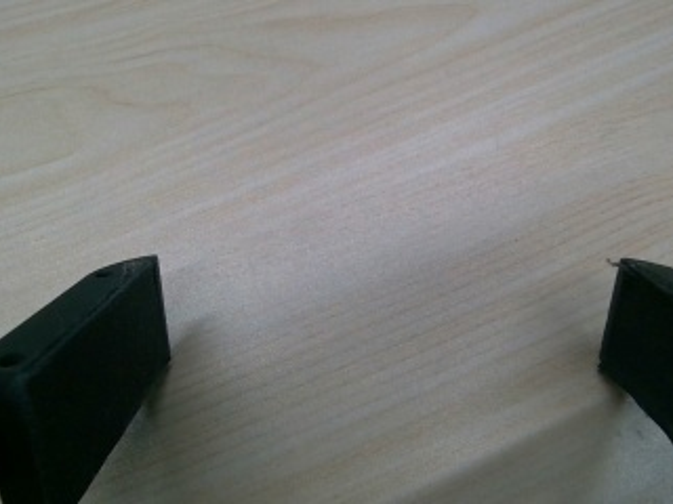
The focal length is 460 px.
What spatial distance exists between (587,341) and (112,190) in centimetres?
11.9

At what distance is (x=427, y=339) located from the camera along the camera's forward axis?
0.098 metres

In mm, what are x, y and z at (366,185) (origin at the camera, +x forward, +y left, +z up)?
(116, -8, 17)

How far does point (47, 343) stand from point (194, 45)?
0.367ft

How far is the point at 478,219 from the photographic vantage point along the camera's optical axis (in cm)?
11.1

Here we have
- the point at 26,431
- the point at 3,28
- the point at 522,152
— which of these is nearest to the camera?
the point at 26,431

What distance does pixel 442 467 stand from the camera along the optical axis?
87 mm

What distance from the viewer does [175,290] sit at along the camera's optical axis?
0.104 metres

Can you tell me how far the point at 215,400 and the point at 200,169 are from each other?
2.33 inches

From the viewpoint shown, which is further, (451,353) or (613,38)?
(613,38)

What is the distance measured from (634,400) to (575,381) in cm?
1.2

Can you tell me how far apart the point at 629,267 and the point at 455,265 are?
3.6 cm

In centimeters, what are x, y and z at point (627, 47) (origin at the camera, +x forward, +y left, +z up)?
(13.6, -8.9, 6.2)

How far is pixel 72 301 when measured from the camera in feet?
0.222

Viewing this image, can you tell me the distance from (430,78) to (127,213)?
9.1 cm

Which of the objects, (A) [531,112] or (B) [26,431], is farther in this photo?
(A) [531,112]

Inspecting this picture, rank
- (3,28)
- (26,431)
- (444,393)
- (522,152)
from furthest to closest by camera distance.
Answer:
(3,28), (522,152), (444,393), (26,431)

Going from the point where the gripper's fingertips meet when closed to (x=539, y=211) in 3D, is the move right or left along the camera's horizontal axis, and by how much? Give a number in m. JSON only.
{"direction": "right", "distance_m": 0.038}

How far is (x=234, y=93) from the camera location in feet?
0.429

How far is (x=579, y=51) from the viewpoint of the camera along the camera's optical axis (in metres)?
0.136

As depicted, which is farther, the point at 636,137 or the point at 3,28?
the point at 3,28

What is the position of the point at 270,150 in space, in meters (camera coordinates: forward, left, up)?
(0.121, 0.018, 0.027)

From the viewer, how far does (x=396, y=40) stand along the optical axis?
0.456 ft

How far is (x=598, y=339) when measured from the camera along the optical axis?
0.097 m

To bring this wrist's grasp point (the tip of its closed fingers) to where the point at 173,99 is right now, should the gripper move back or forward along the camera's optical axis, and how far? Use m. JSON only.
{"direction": "forward", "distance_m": 0.018}

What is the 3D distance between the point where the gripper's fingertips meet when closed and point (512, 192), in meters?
0.039

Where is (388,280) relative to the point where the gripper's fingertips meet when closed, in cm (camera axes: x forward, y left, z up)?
(-0.8, 0.0, 0.0)
